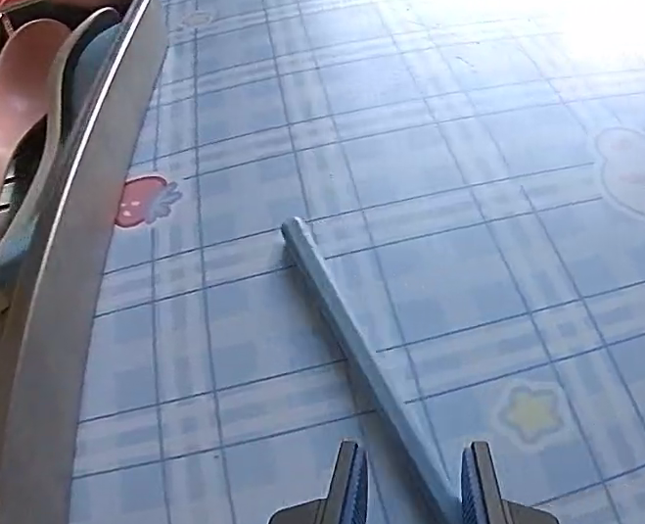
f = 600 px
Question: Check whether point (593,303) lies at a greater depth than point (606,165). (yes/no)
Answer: No

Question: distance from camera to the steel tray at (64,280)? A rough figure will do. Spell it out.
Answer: Fifteen centimetres

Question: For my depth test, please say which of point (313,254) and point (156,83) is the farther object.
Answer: Point (156,83)

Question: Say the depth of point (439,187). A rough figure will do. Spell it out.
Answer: Nineteen centimetres

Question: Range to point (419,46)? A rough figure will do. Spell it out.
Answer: Twenty-four centimetres

